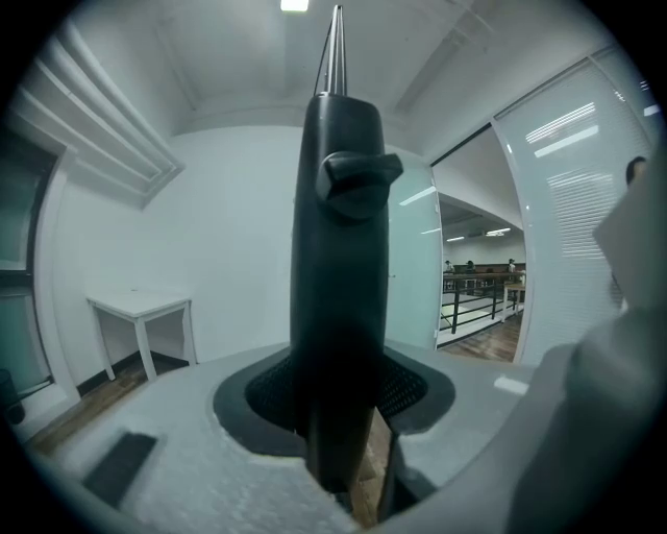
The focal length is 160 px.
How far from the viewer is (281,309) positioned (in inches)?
50.14

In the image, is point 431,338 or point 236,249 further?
point 431,338

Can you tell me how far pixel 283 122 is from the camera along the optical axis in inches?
52.30

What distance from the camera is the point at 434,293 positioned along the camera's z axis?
152.6 centimetres

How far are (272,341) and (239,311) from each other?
0.39 metres

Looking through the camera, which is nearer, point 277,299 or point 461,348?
point 277,299

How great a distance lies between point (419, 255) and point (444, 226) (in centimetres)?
125.1

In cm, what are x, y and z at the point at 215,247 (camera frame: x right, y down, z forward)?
(-104.0, -14.7, 118.0)

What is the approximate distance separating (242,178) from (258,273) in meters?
0.90

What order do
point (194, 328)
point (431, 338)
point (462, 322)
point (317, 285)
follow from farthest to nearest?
point (462, 322) → point (431, 338) → point (194, 328) → point (317, 285)

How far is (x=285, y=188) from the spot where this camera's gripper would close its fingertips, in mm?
1470

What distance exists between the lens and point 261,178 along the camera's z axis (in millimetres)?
1262

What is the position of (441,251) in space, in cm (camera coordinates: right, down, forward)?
(119.8, -14.2, 156.0)

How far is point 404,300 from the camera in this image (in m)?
1.45

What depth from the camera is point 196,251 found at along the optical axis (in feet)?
3.75

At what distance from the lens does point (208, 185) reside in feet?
3.83

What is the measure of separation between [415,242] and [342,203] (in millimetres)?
1665

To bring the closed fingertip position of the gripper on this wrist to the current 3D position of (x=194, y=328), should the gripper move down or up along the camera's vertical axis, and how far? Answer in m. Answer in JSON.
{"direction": "down", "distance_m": 0.538}

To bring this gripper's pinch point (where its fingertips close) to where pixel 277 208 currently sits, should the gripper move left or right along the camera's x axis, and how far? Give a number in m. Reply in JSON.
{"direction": "left", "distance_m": 0.501}

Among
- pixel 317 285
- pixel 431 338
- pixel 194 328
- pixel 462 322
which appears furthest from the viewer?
pixel 462 322

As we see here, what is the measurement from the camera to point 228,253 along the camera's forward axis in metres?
1.20

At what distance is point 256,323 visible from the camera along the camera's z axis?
1233mm

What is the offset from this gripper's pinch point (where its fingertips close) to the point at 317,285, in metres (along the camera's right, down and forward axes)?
(-0.015, -0.045, -0.045)

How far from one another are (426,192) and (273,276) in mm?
1838

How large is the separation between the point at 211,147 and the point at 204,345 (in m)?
1.99

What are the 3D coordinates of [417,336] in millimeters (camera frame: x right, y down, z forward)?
(887, 769, 1480)

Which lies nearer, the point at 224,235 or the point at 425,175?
the point at 224,235
